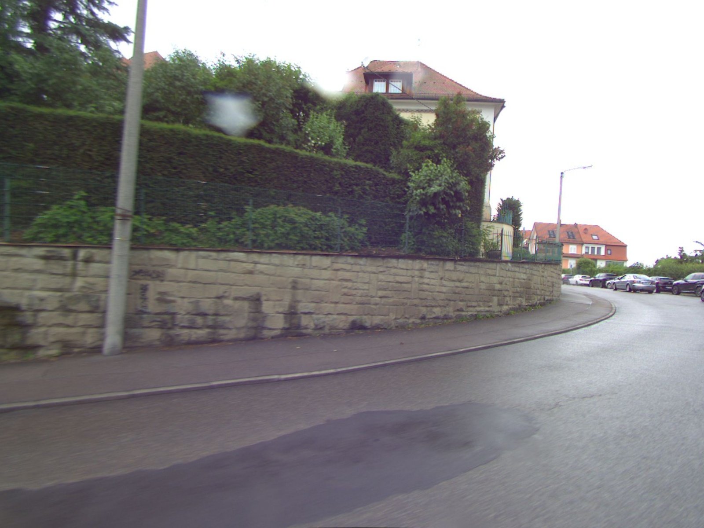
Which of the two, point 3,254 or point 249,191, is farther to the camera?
point 249,191

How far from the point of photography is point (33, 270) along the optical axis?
731 centimetres

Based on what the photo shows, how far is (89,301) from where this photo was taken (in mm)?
7616

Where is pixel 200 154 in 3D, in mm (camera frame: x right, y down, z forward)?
(-3114, -2174, 9046)

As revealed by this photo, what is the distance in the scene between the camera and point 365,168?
1151cm

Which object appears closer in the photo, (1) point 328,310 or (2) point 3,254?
(2) point 3,254

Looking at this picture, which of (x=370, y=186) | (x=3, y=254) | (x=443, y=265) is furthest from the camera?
(x=443, y=265)

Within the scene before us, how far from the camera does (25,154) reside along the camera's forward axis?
7.74 meters

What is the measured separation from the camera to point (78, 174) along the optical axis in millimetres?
8101

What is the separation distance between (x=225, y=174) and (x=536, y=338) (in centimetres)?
797

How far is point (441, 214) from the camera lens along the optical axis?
1362 cm

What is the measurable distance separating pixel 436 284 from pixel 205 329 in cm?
645

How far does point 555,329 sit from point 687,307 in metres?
11.2

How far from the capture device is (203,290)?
8.53 m

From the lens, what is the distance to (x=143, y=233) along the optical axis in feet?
27.6

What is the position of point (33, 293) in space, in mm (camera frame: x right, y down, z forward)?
(-5256, 467, 7273)

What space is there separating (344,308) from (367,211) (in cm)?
276

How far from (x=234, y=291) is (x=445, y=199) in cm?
627

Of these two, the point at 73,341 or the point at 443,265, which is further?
the point at 443,265

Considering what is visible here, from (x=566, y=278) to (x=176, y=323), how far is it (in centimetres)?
5989

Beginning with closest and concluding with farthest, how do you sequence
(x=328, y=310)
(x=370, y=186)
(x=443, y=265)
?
(x=328, y=310) < (x=370, y=186) < (x=443, y=265)

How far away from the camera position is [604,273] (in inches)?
1887

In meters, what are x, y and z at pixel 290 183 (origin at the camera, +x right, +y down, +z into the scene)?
(-1.43, -1.81, 10.14)
